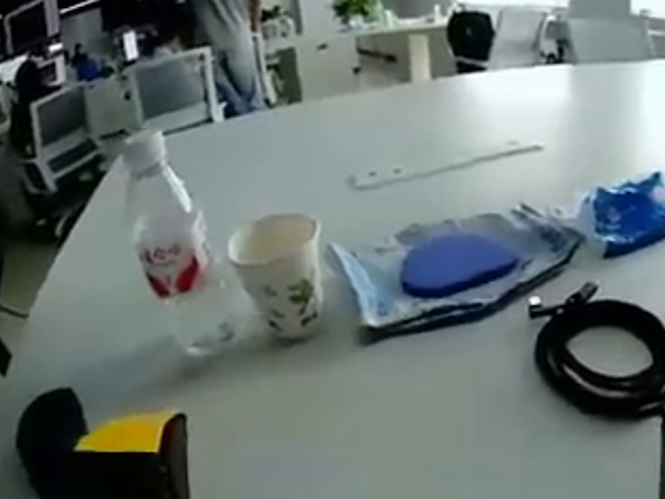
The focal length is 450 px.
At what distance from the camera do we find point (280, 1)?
211.33 inches

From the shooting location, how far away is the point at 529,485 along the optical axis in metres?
0.210

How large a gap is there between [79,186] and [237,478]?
8.889 ft

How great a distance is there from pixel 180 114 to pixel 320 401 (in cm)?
219.9

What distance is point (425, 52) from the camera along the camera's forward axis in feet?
12.401

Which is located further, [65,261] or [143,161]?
[65,261]

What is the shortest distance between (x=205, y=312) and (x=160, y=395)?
0.077m

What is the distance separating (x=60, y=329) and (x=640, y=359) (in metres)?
0.532

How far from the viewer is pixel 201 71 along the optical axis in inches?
82.76

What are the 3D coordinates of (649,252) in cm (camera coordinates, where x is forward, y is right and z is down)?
(35.9, 30.4, 0.7)

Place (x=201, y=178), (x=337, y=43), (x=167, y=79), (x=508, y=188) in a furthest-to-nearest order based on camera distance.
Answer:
(x=337, y=43)
(x=167, y=79)
(x=201, y=178)
(x=508, y=188)

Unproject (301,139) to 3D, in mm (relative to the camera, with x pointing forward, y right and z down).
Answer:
(811, -60, -199)

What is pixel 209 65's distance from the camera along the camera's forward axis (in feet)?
6.869

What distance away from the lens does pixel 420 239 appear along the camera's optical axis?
1.406 feet

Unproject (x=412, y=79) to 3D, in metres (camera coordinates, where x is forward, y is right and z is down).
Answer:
(3.967, 0.717, -1.586)

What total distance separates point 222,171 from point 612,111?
0.748 m

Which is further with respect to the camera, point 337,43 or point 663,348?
point 337,43

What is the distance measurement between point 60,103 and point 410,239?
2.651m

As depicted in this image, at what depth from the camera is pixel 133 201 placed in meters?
0.294

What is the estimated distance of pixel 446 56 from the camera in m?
3.533

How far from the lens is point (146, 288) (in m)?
0.457

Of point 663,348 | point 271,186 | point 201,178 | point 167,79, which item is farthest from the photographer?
point 167,79

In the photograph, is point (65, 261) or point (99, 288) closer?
point (99, 288)
